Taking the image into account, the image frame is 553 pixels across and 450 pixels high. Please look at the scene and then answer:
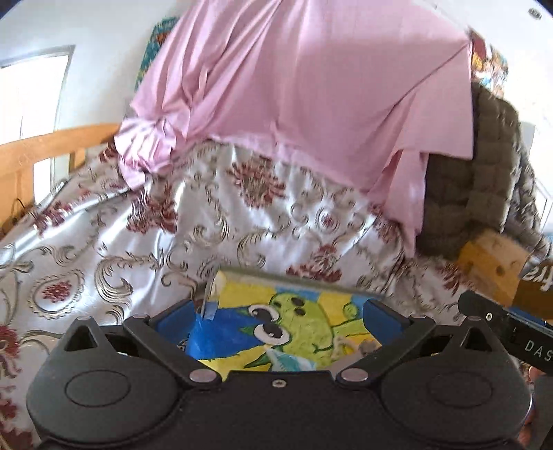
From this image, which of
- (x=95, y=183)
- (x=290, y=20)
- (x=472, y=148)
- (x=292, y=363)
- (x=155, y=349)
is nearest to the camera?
(x=155, y=349)

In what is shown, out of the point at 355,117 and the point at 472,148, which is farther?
the point at 355,117

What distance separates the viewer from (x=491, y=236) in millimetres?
595

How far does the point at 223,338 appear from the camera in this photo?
0.34 meters

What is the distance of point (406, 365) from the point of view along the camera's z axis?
61mm

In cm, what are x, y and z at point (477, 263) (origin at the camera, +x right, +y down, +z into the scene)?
(59.4, 7.5, 60.8)

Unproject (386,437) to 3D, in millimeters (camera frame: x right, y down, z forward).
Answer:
(22, 42, 39)

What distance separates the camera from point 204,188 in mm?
559

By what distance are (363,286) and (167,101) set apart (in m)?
0.93

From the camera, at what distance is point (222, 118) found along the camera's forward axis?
848 millimetres

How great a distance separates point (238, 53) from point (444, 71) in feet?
2.80

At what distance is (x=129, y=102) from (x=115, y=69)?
0.678ft

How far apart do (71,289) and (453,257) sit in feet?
3.04

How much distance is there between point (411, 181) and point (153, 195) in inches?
28.22

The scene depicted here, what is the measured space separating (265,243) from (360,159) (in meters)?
0.63

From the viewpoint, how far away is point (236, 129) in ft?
2.72

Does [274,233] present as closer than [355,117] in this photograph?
Yes

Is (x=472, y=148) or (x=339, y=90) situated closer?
(x=472, y=148)

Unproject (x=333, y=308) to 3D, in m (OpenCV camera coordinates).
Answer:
(0.101, 0.133, 0.473)

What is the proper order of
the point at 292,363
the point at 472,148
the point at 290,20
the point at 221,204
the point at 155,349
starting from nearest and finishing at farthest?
the point at 155,349
the point at 292,363
the point at 221,204
the point at 472,148
the point at 290,20

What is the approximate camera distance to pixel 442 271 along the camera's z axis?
63.3 centimetres

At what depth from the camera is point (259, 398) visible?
2.11 inches

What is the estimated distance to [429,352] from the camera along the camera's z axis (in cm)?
7.8
